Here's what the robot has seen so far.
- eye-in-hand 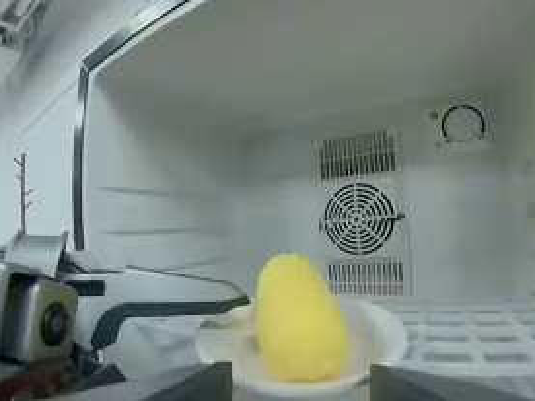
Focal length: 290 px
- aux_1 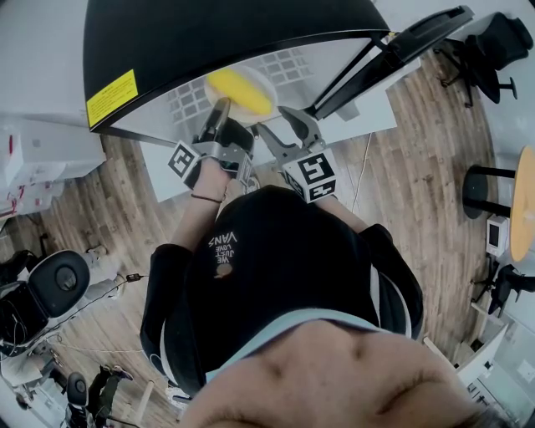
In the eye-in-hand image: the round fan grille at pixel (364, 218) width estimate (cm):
8.1
